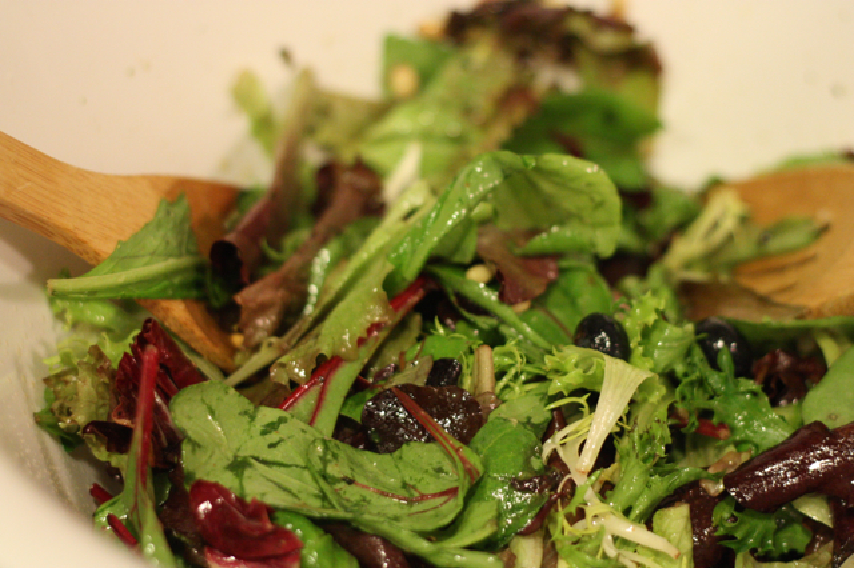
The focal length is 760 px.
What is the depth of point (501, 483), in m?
0.156
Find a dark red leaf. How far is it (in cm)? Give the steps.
Pixel: (410, 427)
Opposite edges: (362, 422), (479, 410)
Span in pixels = sqrt((479 - 362)^2 + (422 - 410)^2) = 118 px
Real span ≈ 2.5 cm
Depth = focal length * real span / span in pixels = 760 * 2.5 / 118 = 16.1 cm
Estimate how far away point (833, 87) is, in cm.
24.0
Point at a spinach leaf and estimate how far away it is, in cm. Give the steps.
Pixel: (248, 448)
Opposite edges: (172, 399), (340, 515)
Span in pixels = sqrt((340 - 172)^2 + (515 - 399)^2) = 204 px
Real span ≈ 4.1 cm
Depth = focal length * real span / span in pixels = 760 * 4.1 / 204 = 15.3 cm
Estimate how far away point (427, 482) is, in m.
0.155
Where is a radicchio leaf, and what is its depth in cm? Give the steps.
Pixel: (295, 270)
Opposite edges: (244, 343), (367, 168)
Span in pixels = sqrt((367 - 244)^2 + (343 - 168)^2) = 214 px
Real span ≈ 5.7 cm
Depth = focal length * real span / span in pixels = 760 * 5.7 / 214 = 20.2 cm
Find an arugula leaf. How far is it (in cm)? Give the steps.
Pixel: (517, 207)
Opposite edges: (391, 252), (613, 186)
Span in pixels = sqrt((613 - 391)^2 + (252 - 186)^2) = 232 px
Real span ≈ 5.8 cm
Depth = focal length * real span / span in pixels = 760 * 5.8 / 232 = 19.0 cm
